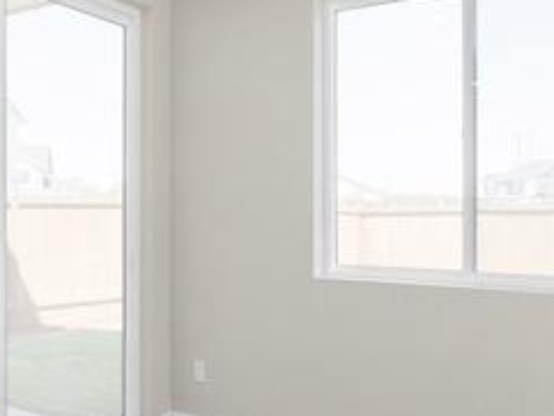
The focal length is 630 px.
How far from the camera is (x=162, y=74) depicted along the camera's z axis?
379 centimetres

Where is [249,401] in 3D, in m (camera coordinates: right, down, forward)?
(-0.15, 1.09, 3.56)

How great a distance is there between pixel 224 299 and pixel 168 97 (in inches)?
49.2

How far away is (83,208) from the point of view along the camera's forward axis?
3440mm

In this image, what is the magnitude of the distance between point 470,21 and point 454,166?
27.5 inches

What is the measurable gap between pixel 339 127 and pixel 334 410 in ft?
4.95

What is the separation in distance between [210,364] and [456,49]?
2.19m

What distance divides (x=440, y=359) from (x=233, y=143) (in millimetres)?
1626

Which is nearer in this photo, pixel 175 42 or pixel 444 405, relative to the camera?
pixel 444 405

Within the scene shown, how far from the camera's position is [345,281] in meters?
3.27

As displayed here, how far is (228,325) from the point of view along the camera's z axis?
363cm

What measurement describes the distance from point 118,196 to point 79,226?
0.33 meters

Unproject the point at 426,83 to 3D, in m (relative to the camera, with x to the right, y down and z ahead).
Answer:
(0.76, -0.62, 3.19)

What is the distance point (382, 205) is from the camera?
332 centimetres

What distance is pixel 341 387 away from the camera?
3272mm

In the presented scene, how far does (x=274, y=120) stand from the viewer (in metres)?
3.49

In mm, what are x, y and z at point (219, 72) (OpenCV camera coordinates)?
(-319, -772, 3670)

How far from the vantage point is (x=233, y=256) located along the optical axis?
3.62m

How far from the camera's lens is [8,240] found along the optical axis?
301cm

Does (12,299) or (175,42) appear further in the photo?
(175,42)
